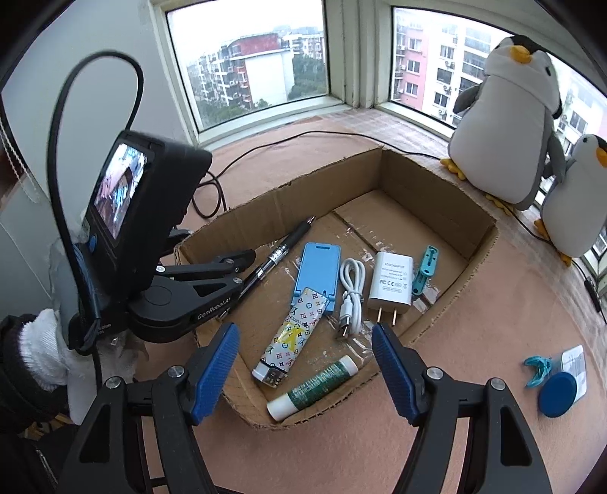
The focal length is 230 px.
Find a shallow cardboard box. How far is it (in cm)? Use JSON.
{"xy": [436, 190], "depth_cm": 21.7}
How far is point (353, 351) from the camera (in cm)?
17.6
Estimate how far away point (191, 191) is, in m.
0.098
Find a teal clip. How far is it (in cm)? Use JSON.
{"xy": [427, 268], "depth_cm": 18.3}
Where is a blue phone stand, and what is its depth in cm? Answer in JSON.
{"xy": [317, 270], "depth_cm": 21.8}
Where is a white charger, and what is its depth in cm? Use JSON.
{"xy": [391, 283], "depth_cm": 18.3}
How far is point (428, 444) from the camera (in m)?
0.042
